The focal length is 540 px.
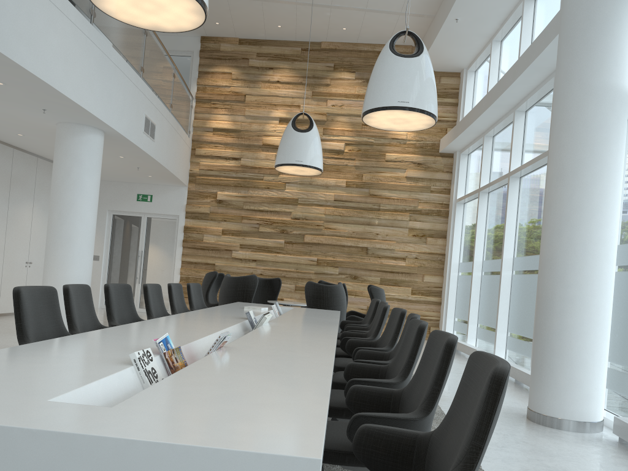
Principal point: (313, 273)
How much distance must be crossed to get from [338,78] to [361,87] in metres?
0.59

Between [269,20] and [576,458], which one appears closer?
[576,458]

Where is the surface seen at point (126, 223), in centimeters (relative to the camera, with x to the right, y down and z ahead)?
(-456, -121, 1322)

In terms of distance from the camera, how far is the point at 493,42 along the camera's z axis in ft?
34.6

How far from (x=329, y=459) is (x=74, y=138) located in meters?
6.98

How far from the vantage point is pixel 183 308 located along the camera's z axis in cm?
677

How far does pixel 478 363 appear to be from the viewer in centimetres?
190

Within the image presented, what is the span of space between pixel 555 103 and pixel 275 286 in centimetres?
697

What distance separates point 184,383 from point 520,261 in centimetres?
754

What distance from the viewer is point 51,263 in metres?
7.78

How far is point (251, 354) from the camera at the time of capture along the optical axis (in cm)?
296

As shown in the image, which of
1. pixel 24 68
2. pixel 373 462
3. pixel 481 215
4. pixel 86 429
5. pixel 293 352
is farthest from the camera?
pixel 481 215

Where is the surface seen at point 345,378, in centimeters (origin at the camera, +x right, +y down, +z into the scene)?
(22, 72, 374)

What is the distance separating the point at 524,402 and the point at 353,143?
800 cm

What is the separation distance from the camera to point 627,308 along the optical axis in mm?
5385

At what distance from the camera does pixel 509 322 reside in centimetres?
884

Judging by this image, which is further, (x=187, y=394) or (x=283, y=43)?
(x=283, y=43)

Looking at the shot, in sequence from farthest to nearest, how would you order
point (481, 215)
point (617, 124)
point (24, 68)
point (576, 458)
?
point (481, 215) → point (24, 68) → point (617, 124) → point (576, 458)

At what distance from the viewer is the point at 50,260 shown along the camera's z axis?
7789mm

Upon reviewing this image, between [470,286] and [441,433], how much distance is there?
8.98 meters

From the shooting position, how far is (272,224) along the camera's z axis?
41.7 feet

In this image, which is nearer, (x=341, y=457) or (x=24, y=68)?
(x=341, y=457)

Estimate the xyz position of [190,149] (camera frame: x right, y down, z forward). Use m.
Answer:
(-2.95, -2.95, 12.97)
